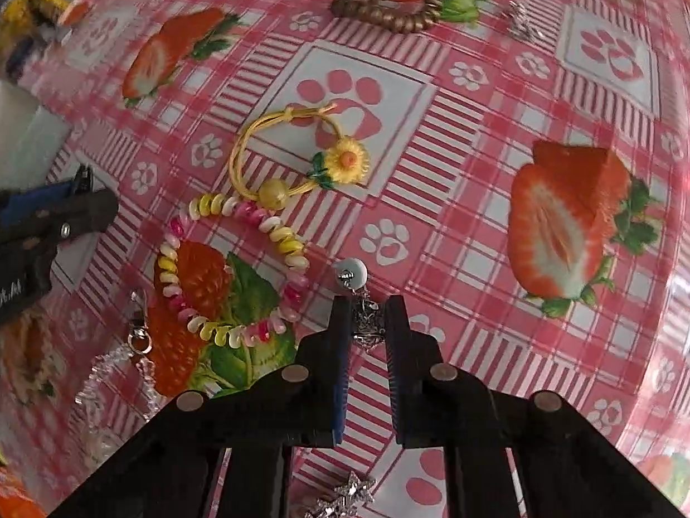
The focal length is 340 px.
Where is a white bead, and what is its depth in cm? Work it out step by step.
Location: (354, 267)
Edges: (342, 259), (365, 284)
Size in pixels = sqrt((365 - 342)^2 + (284 - 259)^2) = 34 px
Physical size: about 1.3 cm
Distance from the camera = focal length * physical size / size in pixels = 340 * 1.3 / 34 = 13.0 cm
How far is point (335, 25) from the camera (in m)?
0.170
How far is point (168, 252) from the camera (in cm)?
13.7
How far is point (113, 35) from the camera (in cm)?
19.8
